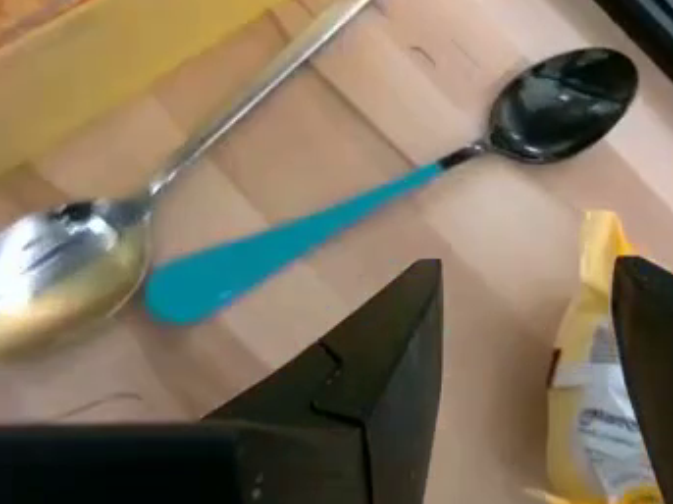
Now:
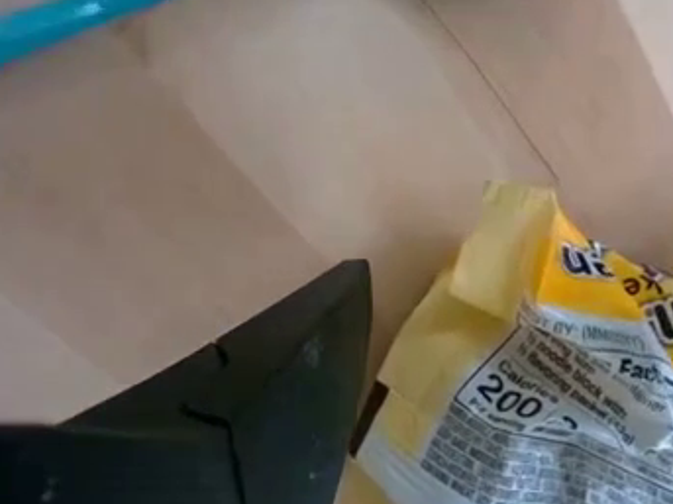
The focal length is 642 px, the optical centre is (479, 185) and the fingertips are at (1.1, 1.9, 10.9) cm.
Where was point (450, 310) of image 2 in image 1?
[584, 298]
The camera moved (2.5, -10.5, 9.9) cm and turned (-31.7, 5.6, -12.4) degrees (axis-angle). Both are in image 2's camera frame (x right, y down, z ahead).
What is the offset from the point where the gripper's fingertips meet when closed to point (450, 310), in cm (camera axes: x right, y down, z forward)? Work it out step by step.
In image 1: (584, 298)
Lens distortion: small
With the camera's turn undone = (584, 298) rotated by (31.7, -5.6, 12.4) degrees = (536, -53)
Parallax in y = -53 − 310 = -363 px
Pixels from centre = -53 − 185 = -238 px
Depth = (focal length × move down − pixels from centre × move ahead) / parallax = (642 × (-10.5) − (-238) × 9.9) / (-363) = (-6741 − (-2356.2)) / (-363) = -4384.8 / (-363) = 12.1 cm
Right of the camera = (x − centre x) × depth / focal length = (450 − 479) × 12.1 / 642 = -0.5 cm
Down from the camera = (y − centre y) × depth / focal length = (310 − 185) × 12.1 / 642 = 2.4 cm
From the fingertips = (right, down, depth) − fingertips = (-0.5, 2.4, 12.1) − (1.1, 1.9, 10.9) = (-1.6, 0.5, 1.2) cm
Is that point where the fingertips would close? maybe
